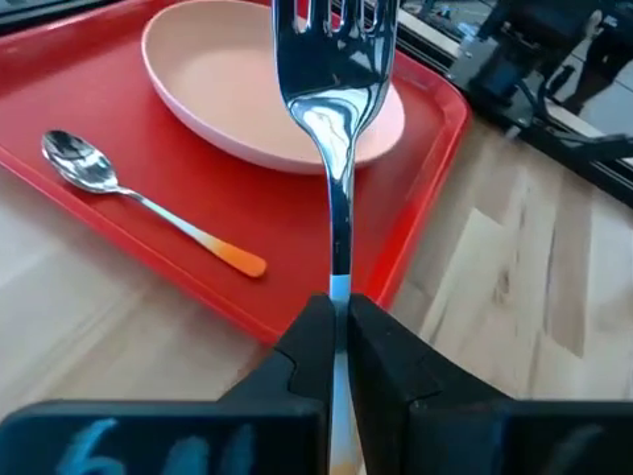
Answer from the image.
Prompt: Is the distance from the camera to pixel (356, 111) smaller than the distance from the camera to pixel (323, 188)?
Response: Yes.

